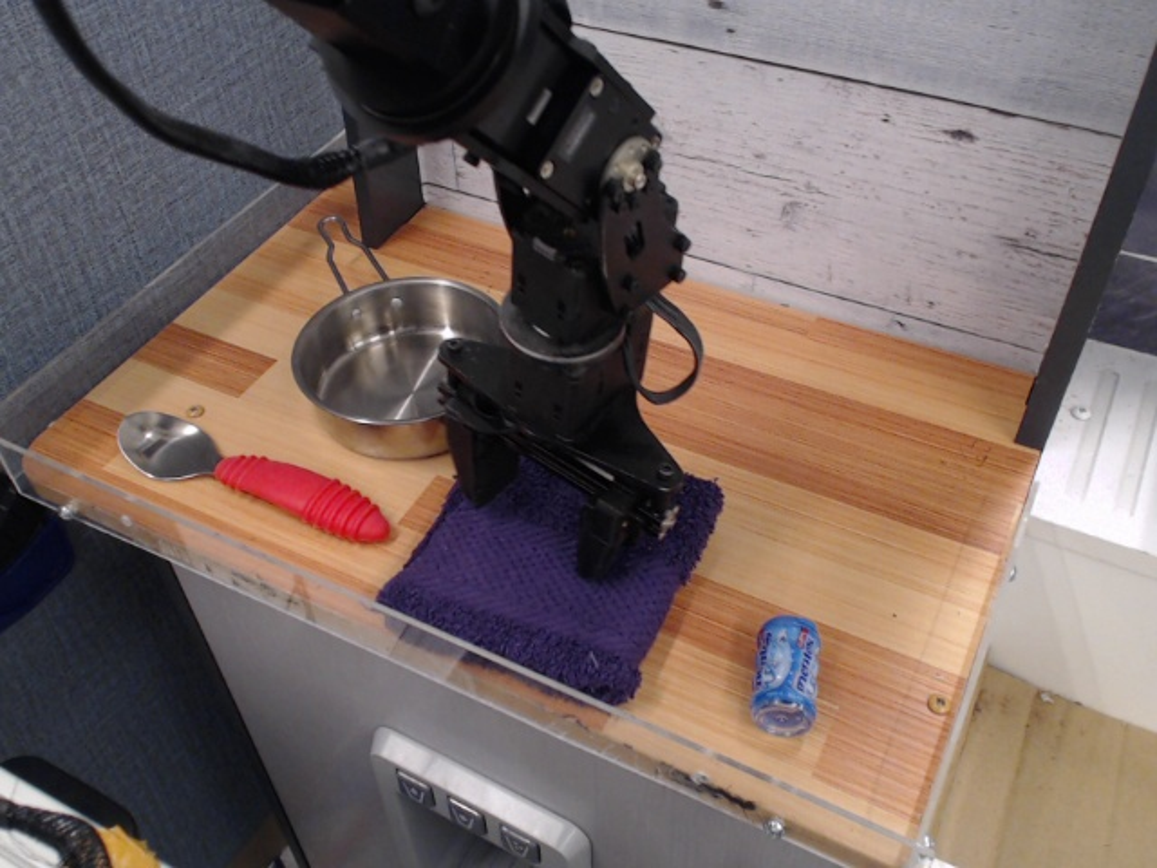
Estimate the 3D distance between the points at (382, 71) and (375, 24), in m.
0.03
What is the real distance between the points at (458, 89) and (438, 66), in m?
0.008
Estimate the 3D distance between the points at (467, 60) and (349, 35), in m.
0.02
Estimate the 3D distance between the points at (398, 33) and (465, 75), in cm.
1.9
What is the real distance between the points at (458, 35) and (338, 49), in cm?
2.6
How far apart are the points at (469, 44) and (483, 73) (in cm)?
0.6
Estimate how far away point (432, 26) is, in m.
0.21
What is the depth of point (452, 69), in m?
0.21
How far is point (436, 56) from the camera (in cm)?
20.9
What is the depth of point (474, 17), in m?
0.21
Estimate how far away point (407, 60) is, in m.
0.21
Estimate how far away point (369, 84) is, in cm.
22.1
